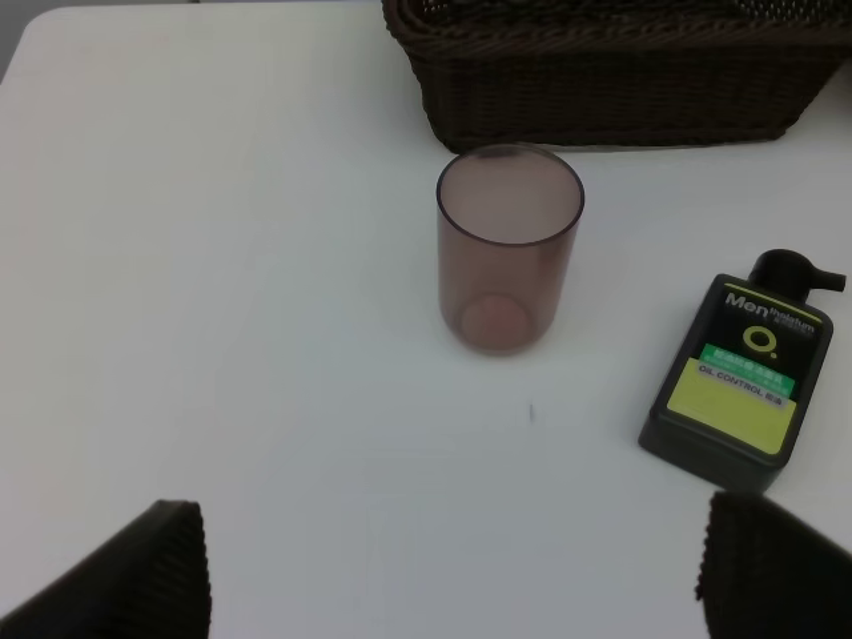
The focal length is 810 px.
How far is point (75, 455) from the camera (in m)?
0.414
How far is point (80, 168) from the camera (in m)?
0.548
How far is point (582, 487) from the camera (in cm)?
40.2
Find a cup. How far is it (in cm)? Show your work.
Position in the image: (509, 250)
Edge pixels: (438, 250), (570, 250)
Size in the image = 570 - 438 = 132 px
Real size ~ 6.4 cm
Distance = focal length * real size / size in the image = 810 * 6.4 / 132 = 39.3 cm
